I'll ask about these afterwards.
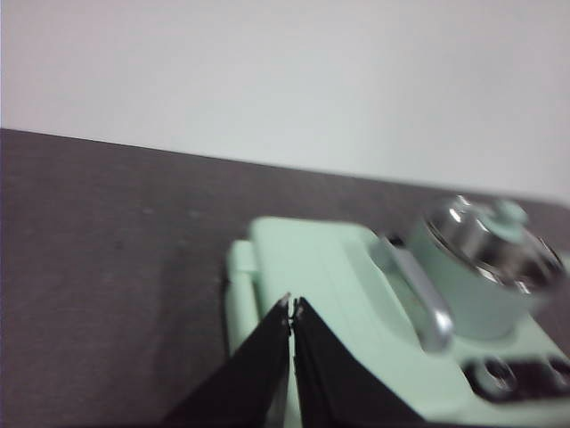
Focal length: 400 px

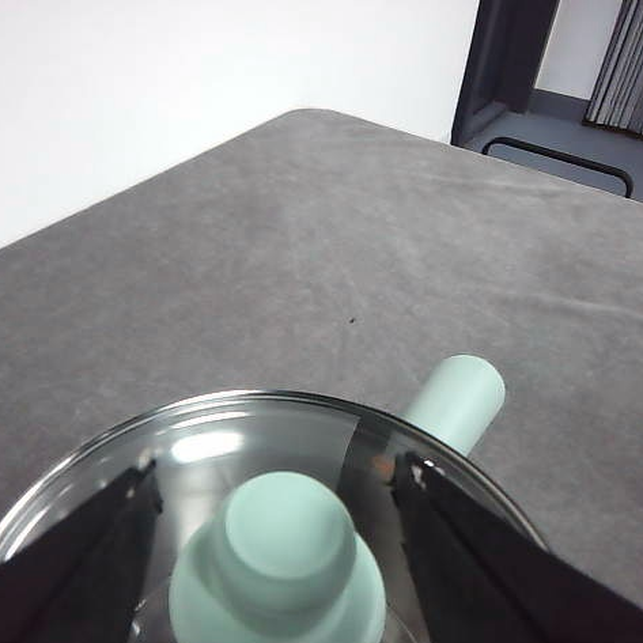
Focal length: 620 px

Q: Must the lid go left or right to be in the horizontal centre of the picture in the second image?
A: right
